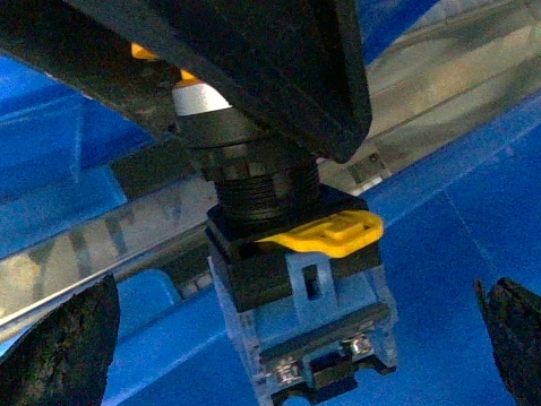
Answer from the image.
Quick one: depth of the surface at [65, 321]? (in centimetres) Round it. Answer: 8
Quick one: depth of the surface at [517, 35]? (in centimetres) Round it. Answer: 55
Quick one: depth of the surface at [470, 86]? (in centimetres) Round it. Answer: 51
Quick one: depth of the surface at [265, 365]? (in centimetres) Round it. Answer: 13
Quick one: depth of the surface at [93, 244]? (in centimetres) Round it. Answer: 30
